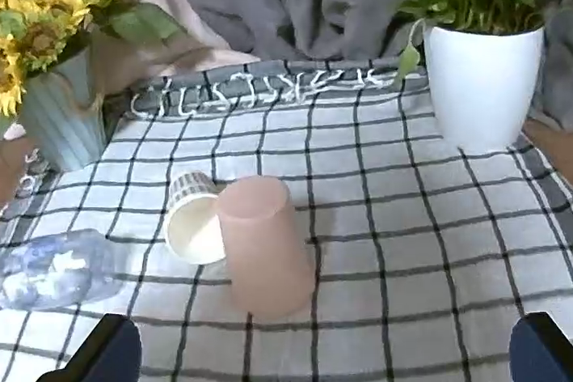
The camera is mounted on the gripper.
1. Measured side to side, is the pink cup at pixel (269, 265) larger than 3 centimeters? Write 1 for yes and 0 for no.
1
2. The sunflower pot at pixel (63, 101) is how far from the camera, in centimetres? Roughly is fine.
57 centimeters
